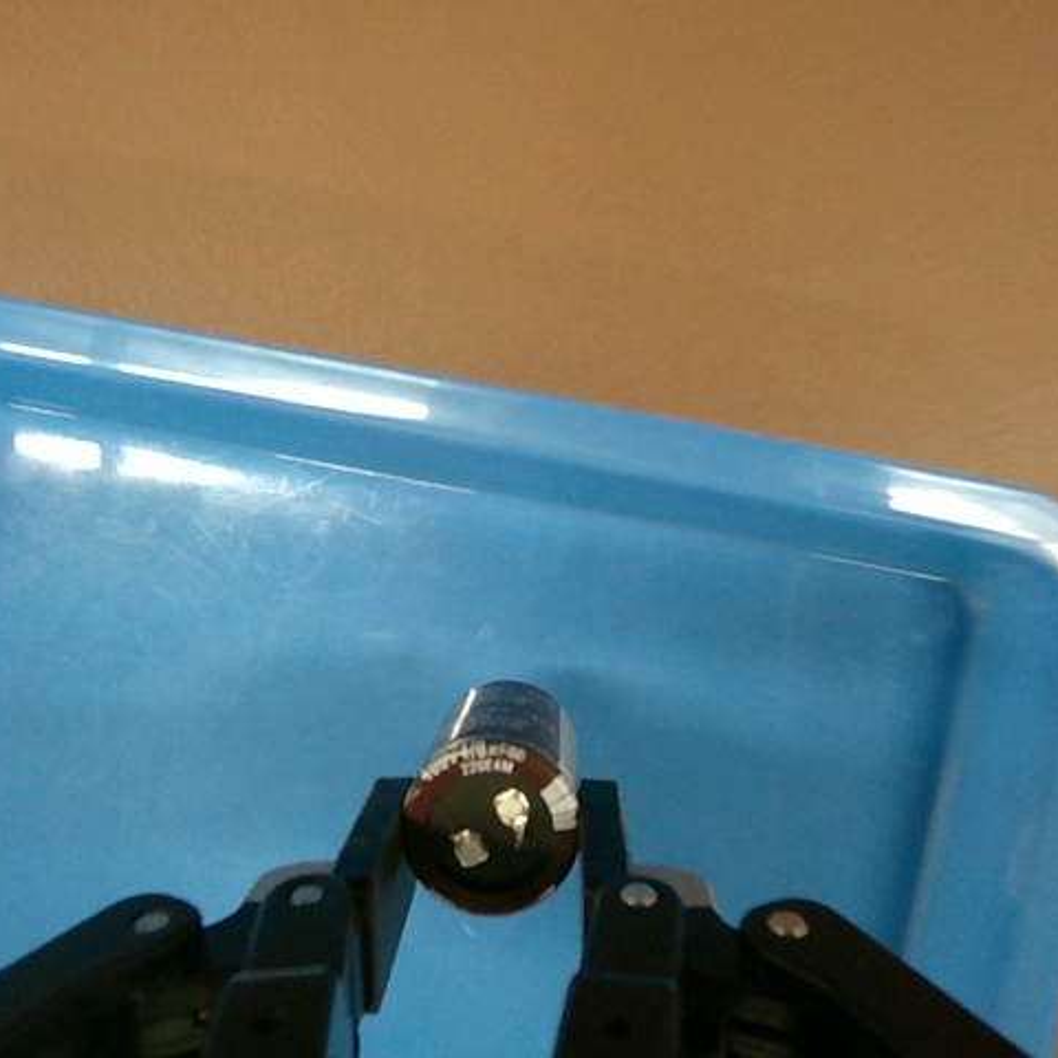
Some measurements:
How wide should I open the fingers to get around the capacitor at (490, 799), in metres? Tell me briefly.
Measured across, the capacitor at (490, 799) comes to 0.029 metres.
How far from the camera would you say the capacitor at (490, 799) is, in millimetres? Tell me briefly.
The depth of the capacitor at (490, 799) is 141 millimetres.
